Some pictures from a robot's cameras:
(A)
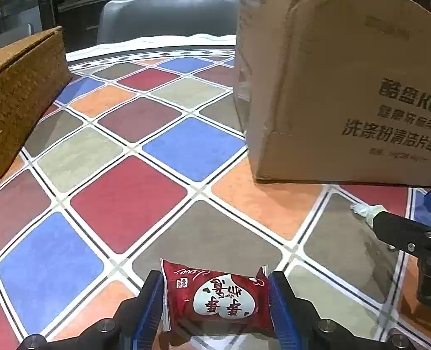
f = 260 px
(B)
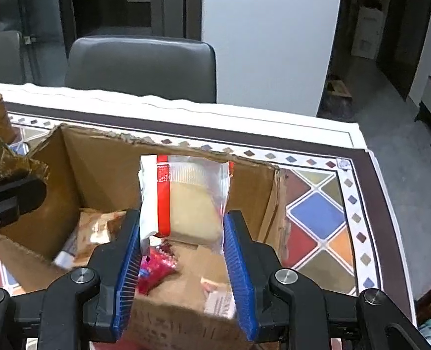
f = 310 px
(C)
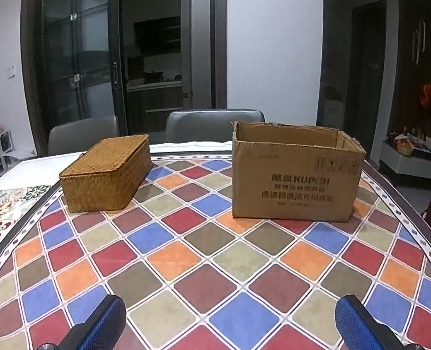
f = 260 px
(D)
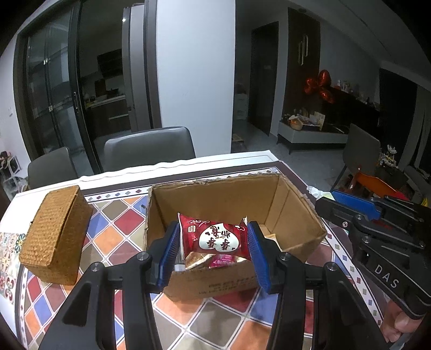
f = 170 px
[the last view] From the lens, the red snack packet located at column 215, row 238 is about 10.7 cm away.
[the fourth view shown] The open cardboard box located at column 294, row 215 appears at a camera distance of 25.9 cm.
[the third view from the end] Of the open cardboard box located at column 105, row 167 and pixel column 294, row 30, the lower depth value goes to the open cardboard box located at column 105, row 167.
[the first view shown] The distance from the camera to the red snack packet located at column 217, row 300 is 9.7 cm.
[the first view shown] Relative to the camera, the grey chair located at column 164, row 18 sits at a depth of 52.8 cm.
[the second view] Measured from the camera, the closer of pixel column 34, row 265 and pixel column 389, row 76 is pixel column 34, row 265.
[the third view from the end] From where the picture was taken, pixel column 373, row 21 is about 271.7 cm away.
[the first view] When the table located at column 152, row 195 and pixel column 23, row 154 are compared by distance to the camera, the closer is the table located at column 152, row 195.
